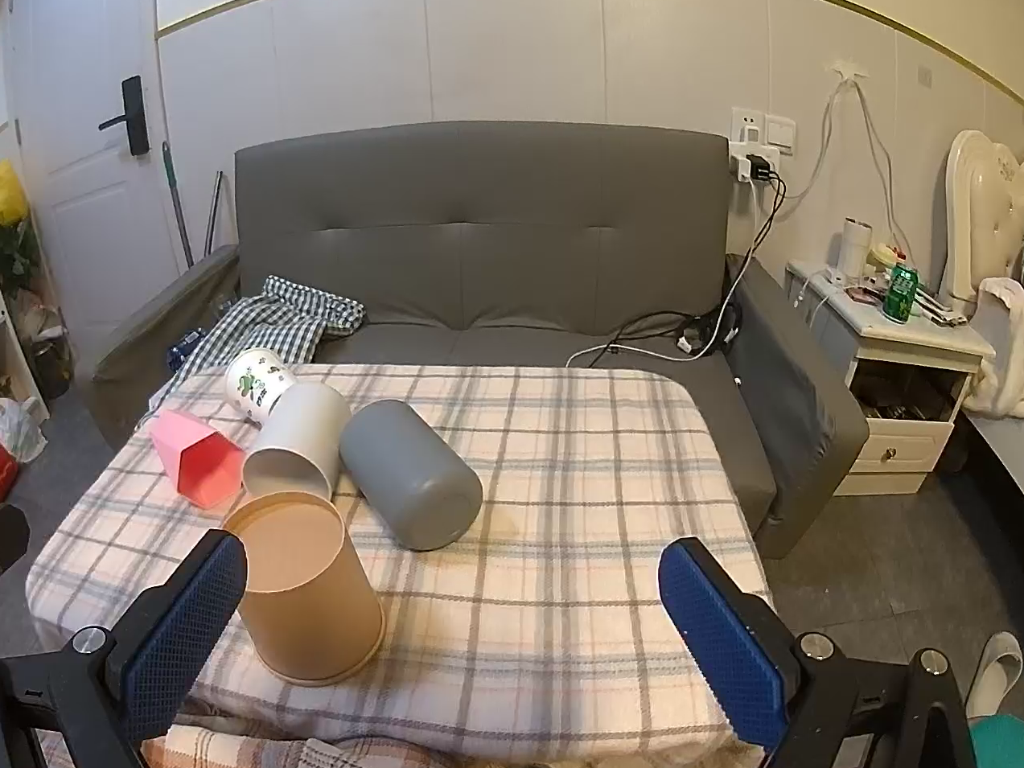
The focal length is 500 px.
How much jaw opening does the grey cup located at column 421, row 490 require?
A. 9.2 inches
B. 2.6 inches
C. 4.9 inches
-> B
How long is it, the grey cup located at column 421, row 490?
A. 2.2 inches
B. 4.5 inches
C. 9.2 inches
D. 1.1 inches
-> B
What distance separates the grey cup located at column 421, row 490 from the brown paper cup located at column 310, row 609?
A. 4.3 inches
B. 6.7 inches
-> A
If you measured from the camera, would the printed white cup located at column 256, row 380 or the grey cup located at column 421, row 490 be closer?
A. the printed white cup
B. the grey cup
-> B
